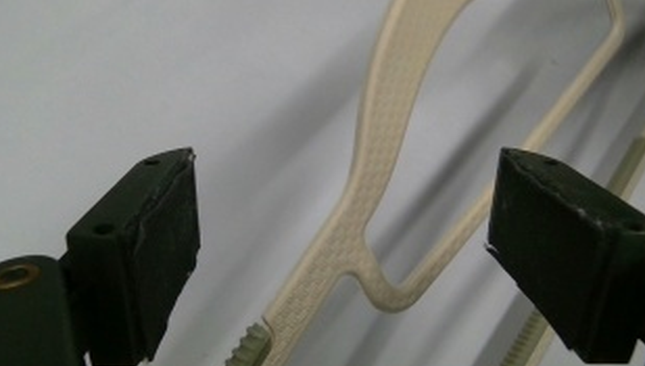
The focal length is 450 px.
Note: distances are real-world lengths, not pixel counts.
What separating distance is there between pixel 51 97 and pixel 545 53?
0.780 feet

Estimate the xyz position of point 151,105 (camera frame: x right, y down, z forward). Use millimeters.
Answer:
(-69, -31, 181)

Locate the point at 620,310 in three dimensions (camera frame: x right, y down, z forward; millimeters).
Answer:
(49, 21, 74)

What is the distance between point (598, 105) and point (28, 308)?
252 mm

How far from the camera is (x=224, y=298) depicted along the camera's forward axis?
0.493 ft

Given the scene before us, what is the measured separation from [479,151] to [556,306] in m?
0.126

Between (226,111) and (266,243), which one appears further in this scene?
(226,111)

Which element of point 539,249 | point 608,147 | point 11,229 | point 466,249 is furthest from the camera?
point 608,147

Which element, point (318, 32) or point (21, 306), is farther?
point (318, 32)

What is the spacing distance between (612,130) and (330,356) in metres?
0.178

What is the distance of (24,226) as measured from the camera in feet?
0.489

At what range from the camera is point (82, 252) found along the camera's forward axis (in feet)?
0.227

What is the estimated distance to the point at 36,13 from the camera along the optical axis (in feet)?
0.629

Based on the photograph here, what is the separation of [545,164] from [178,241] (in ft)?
0.256

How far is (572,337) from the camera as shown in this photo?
0.079 meters

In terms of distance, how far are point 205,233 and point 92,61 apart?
0.297 feet

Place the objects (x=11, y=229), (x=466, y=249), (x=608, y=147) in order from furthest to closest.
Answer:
(x=608, y=147) > (x=466, y=249) > (x=11, y=229)

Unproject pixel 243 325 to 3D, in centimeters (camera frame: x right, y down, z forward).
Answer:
(-2.6, 4.6, 14.7)

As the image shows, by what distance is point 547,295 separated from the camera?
85mm

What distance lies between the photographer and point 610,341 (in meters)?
0.076

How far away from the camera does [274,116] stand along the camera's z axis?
18.9 centimetres

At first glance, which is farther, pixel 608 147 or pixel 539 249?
pixel 608 147

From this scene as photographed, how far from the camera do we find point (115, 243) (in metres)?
0.068
